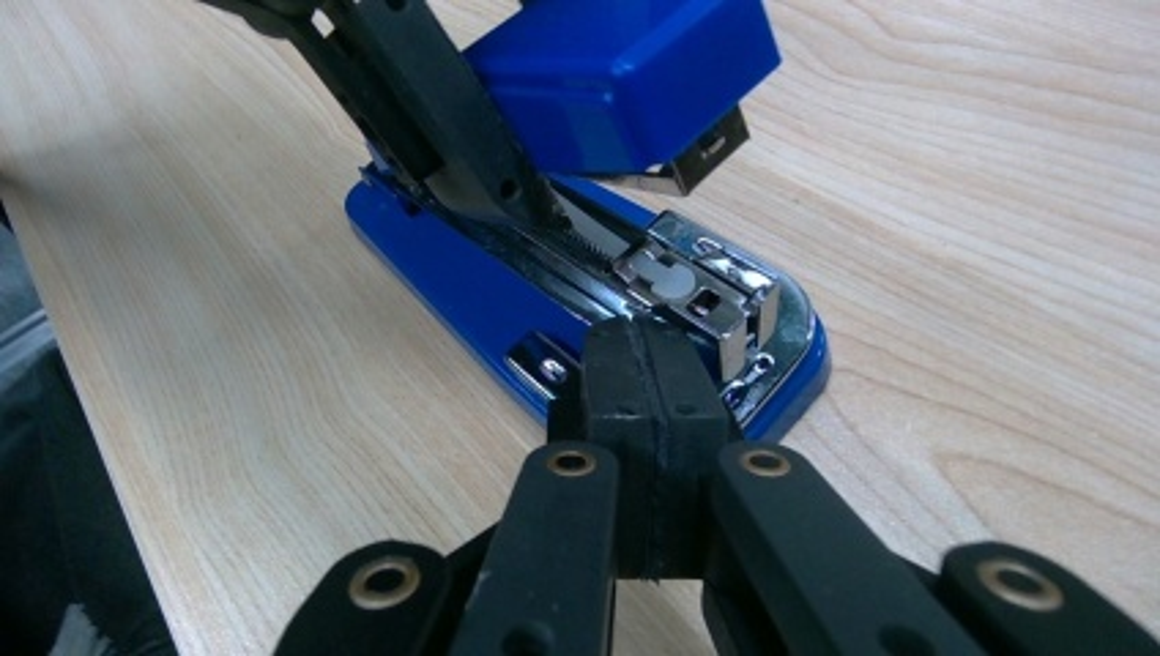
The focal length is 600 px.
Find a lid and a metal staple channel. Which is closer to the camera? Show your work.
Lid: pixel (614, 75), depth ≈ 6.1 cm
Metal staple channel: pixel (699, 293), depth ≈ 11.1 cm
Comparison: 6.1 < 11.1
Closer: lid
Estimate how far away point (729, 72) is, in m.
0.07
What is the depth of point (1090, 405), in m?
0.11
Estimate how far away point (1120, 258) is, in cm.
13.0
